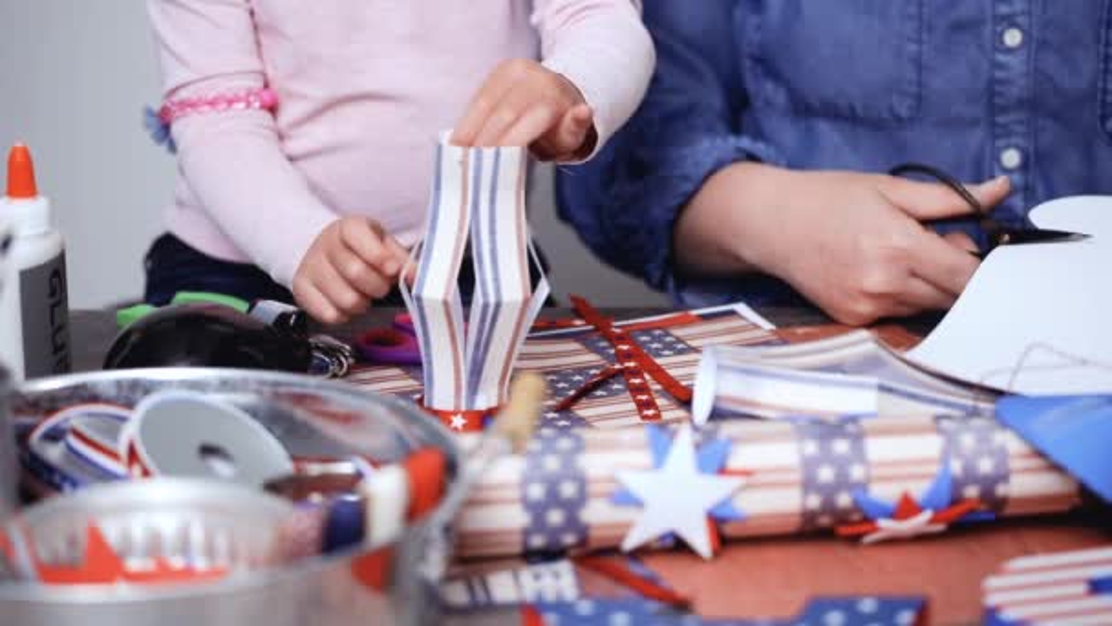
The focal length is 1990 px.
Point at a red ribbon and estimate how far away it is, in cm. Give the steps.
Position in the image: (630, 363)
Opposite edges: (571, 297), (681, 401)
Span in the image = √((681 - 571)² + (401 - 297)²) = 151 px
Real span ≈ 9.0 cm
Depth = focal length · real span / span in the image = 1990 · 9.0 / 151 = 118.6 cm
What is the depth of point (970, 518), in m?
0.947
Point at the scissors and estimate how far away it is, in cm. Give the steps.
Position in the image: (984, 218)
Opposite edges: (891, 169), (1087, 238)
Span in the image = √((1087 - 891)² + (238 - 169)²) = 208 px
Real span ≈ 12.8 cm
Depth = focal length · real span / span in the image = 1990 · 12.8 / 208 = 122.5 cm
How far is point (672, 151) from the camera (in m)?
1.534
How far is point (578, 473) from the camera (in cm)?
91.3
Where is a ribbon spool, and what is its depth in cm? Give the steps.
Position in the image: (200, 442)
Opposite edges: (127, 427), (291, 460)
Span in the image = √((291 - 127)² + (460 - 427)²) = 167 px
Real span ≈ 7.5 cm
Depth = focal length · real span / span in the image = 1990 · 7.5 / 167 = 89.4 cm
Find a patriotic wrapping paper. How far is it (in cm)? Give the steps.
Position in the image: (774, 484)
Opposite edges: (467, 506), (1070, 478)
Span in the image = √((1070 - 467)² + (506 - 478)²) = 604 px
Real span ≈ 28.3 cm
Depth = focal length · real span / span in the image = 1990 · 28.3 / 604 = 93.2 cm
